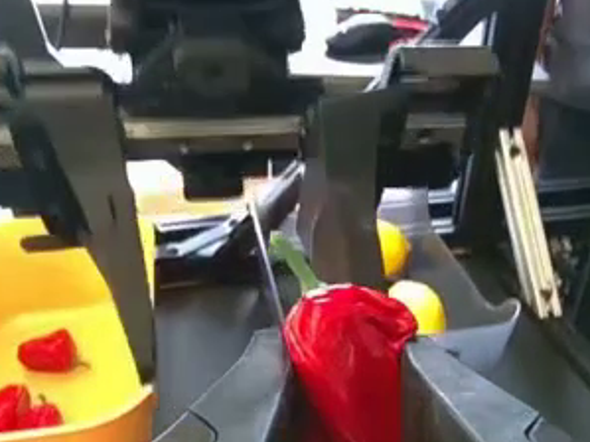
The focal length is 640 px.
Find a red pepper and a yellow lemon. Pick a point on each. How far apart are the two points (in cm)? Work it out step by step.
Red pepper: pixel (46, 352), depth ≈ 41.2 cm
Yellow lemon: pixel (433, 310), depth ≈ 40.7 cm
Gap in the image plane ≈ 25.0 cm
Depth gap = 41.2 - 40.7 = 0.5 cm
Total distance = √(gap in the image plane² + depth gap²) = √(25.0² + 0.5²) = 25.0 cm
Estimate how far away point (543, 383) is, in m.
0.421
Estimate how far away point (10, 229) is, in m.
0.438
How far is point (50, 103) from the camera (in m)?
0.180
